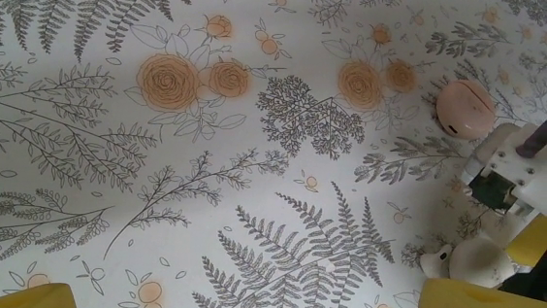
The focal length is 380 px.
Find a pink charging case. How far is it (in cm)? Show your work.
Pixel: (465, 108)
Edge pixels: (435, 109), (495, 109)
Apparent span = 495 - 435 = 60 px
Real span ≈ 4.7 cm
Distance = focal length × real span / apparent span = 380 × 4.7 / 60 = 29.8 cm
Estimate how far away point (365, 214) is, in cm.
26.7
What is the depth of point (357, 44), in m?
0.302
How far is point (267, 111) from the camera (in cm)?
26.3
